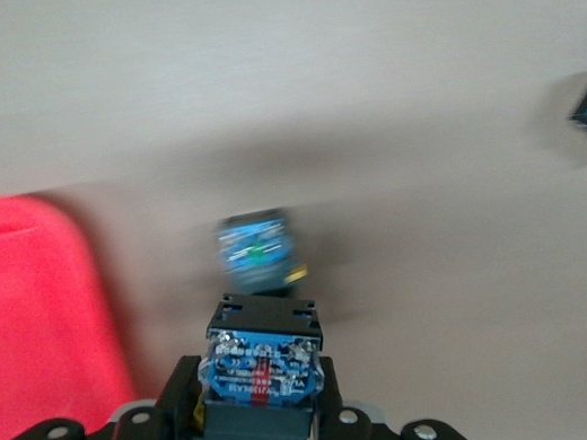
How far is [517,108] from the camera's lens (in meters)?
0.248

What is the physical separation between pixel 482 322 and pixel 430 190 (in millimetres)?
95

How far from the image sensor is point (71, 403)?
27.8 centimetres

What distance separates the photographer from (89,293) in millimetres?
234

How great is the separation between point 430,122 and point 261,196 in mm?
105

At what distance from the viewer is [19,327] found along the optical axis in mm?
264

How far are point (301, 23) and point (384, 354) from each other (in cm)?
20.6

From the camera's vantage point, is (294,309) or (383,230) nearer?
(294,309)

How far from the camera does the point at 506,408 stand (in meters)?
0.298

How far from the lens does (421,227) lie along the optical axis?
26.3 centimetres

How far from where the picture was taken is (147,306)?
0.265 meters

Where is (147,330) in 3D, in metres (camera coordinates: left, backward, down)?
(0.091, -0.269, 0.068)

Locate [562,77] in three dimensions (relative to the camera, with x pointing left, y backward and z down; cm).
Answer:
(-15.0, -24.5, -8.0)

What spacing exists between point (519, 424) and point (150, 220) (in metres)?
0.280

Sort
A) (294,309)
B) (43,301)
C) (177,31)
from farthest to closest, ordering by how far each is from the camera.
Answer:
(43,301)
(177,31)
(294,309)

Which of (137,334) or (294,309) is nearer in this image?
(294,309)

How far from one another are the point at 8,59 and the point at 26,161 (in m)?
0.055

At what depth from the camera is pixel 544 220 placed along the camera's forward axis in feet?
0.872

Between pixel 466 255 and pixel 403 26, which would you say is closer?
pixel 403 26

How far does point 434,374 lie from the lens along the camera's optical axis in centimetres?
28.9

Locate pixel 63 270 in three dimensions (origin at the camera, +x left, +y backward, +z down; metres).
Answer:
(0.136, -0.255, 0.030)

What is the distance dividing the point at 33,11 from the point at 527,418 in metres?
0.391

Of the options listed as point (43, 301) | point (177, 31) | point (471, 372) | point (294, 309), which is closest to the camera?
point (294, 309)
